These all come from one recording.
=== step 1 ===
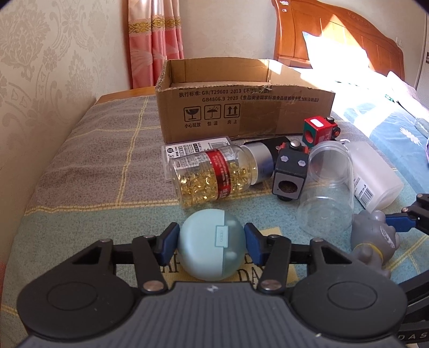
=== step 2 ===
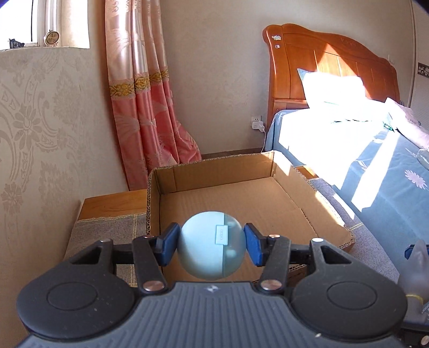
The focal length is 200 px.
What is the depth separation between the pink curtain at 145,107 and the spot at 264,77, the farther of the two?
22.3 inches
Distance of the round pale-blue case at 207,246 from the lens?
4.7 inches
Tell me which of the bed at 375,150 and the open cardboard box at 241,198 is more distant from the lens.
the bed
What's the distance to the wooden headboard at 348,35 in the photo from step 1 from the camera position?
40.4 inches
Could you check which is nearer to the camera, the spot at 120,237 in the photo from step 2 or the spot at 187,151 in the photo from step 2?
the spot at 120,237 in the photo from step 2
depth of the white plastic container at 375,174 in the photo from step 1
6.5 inches
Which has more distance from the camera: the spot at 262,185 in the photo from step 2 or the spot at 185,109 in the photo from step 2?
the spot at 185,109 in the photo from step 2
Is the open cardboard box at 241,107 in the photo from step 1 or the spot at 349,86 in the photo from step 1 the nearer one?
the open cardboard box at 241,107 in the photo from step 1
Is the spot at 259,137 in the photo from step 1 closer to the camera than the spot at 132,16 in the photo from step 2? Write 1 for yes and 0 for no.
1
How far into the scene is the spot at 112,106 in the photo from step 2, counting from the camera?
26.2 inches
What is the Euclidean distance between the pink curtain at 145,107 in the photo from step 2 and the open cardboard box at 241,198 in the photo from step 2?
22.0 inches
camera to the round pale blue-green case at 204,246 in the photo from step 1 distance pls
4.7 inches
